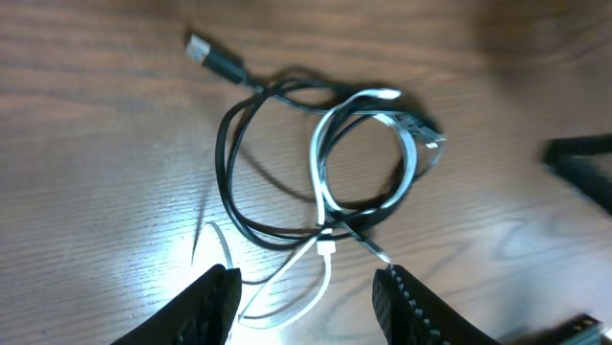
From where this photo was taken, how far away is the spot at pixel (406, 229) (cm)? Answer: 31.1
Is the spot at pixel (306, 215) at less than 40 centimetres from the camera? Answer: Yes
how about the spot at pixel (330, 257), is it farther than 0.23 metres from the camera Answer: Yes
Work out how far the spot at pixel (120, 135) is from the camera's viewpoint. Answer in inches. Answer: 7.9
